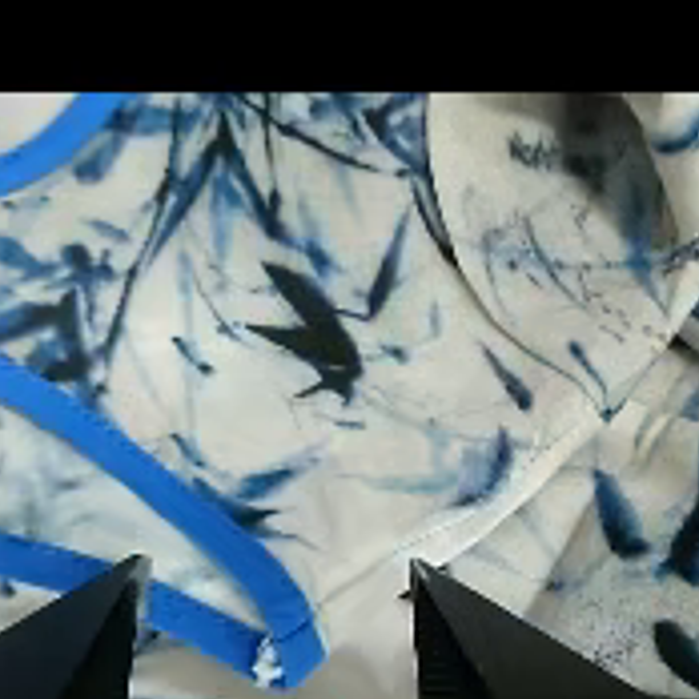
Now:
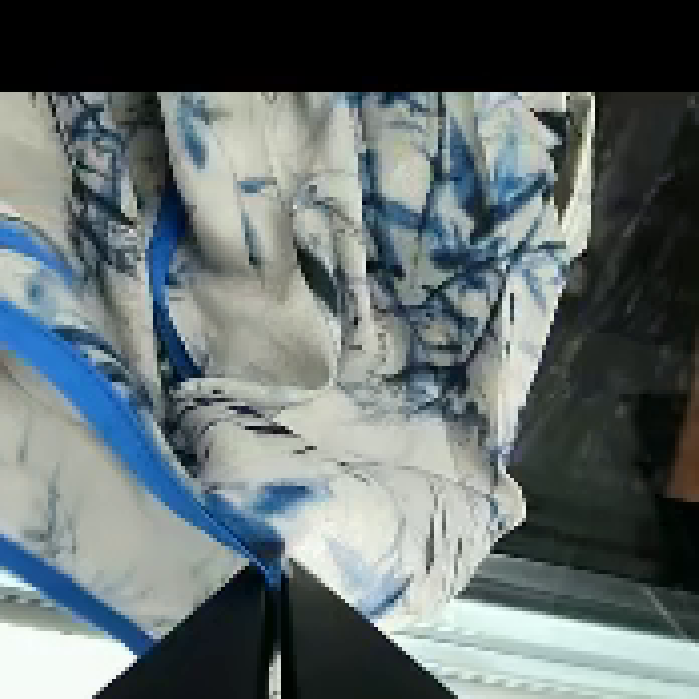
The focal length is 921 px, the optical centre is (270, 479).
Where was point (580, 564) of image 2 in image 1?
out of view
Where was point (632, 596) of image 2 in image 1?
out of view
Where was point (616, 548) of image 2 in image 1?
out of view
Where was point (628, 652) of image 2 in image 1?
out of view
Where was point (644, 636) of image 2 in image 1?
out of view
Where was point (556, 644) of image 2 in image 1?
out of view
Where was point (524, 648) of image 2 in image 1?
out of view
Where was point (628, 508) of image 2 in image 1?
out of view
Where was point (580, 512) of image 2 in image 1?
out of view
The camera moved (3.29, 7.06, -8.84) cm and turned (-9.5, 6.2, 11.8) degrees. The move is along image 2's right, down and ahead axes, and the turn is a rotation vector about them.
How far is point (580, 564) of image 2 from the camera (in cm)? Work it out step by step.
Same point in image 1: out of view, so can't triangulate
Depth by eye ≈ 51.5 cm
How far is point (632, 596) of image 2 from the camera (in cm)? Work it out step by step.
Same point in image 1: out of view, so can't triangulate
Depth by eye ≈ 52.4 cm
